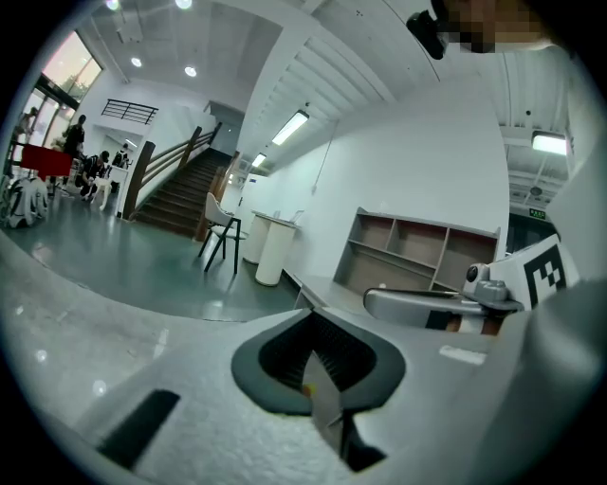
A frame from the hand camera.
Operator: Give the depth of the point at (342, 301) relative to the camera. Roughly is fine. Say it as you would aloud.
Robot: seven hundred twelve millimetres
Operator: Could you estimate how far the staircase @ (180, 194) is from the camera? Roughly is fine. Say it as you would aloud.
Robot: two thousand three hundred fifty-eight millimetres
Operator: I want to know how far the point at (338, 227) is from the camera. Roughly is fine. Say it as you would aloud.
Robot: one thousand three hundred sixty-five millimetres
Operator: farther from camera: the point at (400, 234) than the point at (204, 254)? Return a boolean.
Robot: false
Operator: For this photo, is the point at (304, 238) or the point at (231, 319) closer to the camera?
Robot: the point at (231, 319)
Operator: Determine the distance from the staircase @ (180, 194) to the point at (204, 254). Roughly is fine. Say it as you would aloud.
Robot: one thousand eight hundred seventy-five millimetres
